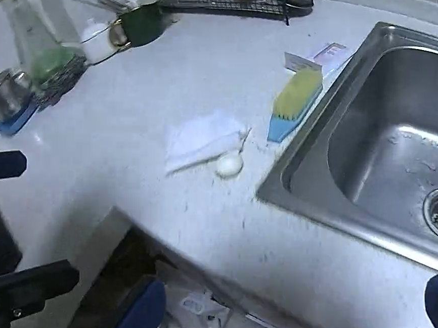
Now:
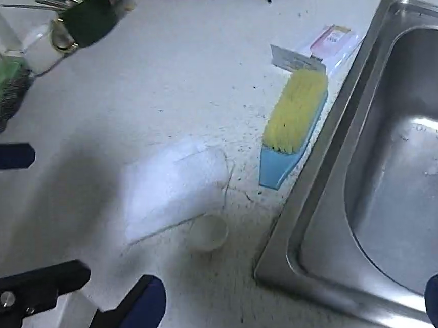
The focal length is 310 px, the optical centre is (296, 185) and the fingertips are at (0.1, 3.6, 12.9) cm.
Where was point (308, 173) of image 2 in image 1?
[302, 133]
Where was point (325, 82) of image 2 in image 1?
[321, 78]
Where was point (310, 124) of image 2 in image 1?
[307, 103]
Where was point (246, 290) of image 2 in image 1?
[249, 204]
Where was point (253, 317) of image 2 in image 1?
[252, 222]
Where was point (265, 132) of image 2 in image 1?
[274, 106]
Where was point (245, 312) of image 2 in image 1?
[246, 219]
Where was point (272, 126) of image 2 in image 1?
[279, 102]
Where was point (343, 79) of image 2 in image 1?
[335, 78]
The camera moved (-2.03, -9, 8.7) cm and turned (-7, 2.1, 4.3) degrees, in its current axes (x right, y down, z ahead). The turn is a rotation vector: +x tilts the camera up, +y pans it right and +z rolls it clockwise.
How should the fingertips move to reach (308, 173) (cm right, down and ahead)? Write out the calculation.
In image 1: (302, 133)
Lens distortion: small
With the camera's turn undone = (302, 133) rotated by (7, -2.1, -4.3) degrees = (285, 93)
Parallax in y = 93 - 173 = -80 px
Pixels from centre = 93 - 185 = -92 px
Depth = (focal length · move down - pixels from centre · move ahead) / parallax = (310 · (-9) - (-92) · 8.7) / (-80) = (-2790 - (-800.4)) / (-80) = -1989.6 / (-80) = 24.9 cm
Right of the camera = (x - centre x) · depth / focal length = (308 - 296) · 24.9 / 310 = 1.0 cm
Down from the camera = (y - centre y) · depth / focal length = (173 - 185) · 24.9 / 310 = -1.0 cm
From the fingertips = (right, down, depth) - fingertips = (1.0, -1.0, 24.9) - (0.1, 3.6, 12.9) = (0.9, -4.6, 12.0) cm
Between the fingers? no
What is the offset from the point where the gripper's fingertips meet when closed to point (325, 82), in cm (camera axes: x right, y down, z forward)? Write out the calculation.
In image 1: (321, 78)
Lens distortion: too large to triangulate
Estimated depth ≈ 26.6 cm
Right of the camera ≈ 2.6 cm
Down from the camera ≈ -9.2 cm
From the fingertips = (right, down, depth) - fingertips = (2.6, -9.2, 26.6) - (0.1, 3.6, 12.9) = (2.5, -12.8, 13.7) cm
Between the fingers? no
